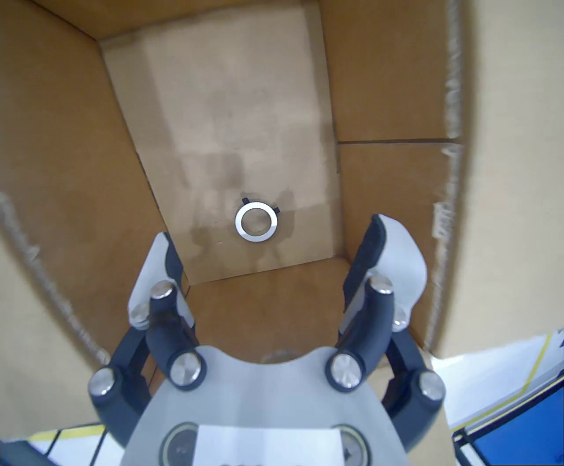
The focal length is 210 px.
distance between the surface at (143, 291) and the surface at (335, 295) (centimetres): 18.2
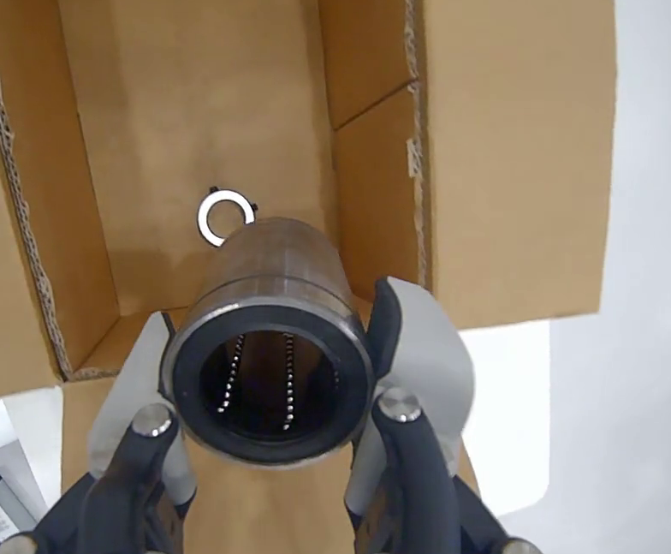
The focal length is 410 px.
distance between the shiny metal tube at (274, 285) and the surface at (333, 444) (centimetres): 4.2
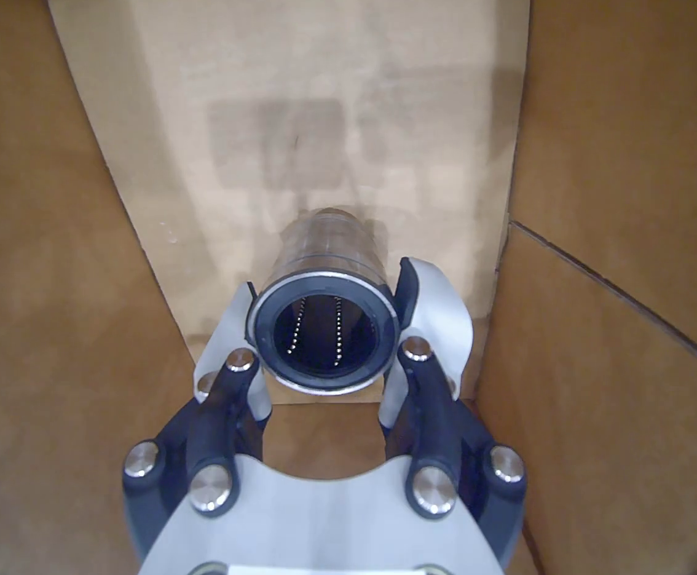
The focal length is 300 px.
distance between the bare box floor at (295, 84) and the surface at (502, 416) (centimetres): 22.5
